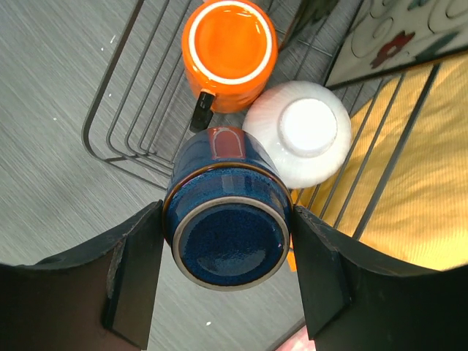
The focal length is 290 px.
### Were the two exactly the same model, which would appear bigger in this gripper's view, the orange mug seen at <229, 45> or the blue cup seen at <228, 206>?
The blue cup.

### If the screen darkens row by row starting at the top, which of the orange mug seen at <229, 45> or the blue cup seen at <228, 206> goes dark first?
The orange mug.

